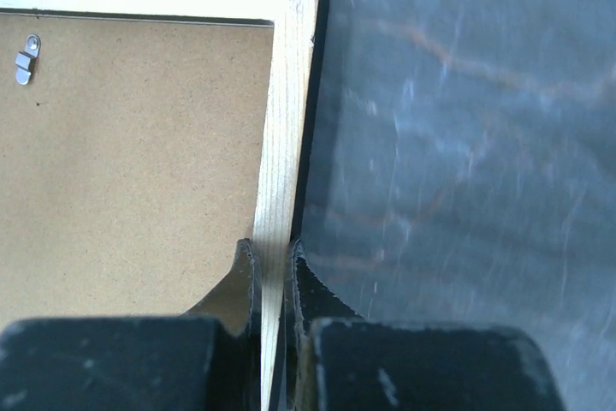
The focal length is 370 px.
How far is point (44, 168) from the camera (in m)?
0.182
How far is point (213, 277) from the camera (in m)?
0.167
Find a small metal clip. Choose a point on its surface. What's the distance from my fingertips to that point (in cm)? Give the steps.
Where the fingertips would meet: pixel (275, 248), depth ≈ 15.0 cm
Small metal clip: pixel (28, 56), depth ≈ 17.4 cm
Ahead = object depth - fingertip depth = 17.4 - 15.0 = 2.4 cm
Right of the fingertips ≈ -11.8 cm
Down from the fingertips ≈ -8.8 cm
Distance = sqrt(ahead^2 + right^2 + down^2) = sqrt(2.4^2 + (-11.8)^2 + (-8.8)^2) = 14.9 cm
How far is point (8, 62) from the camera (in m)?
0.178
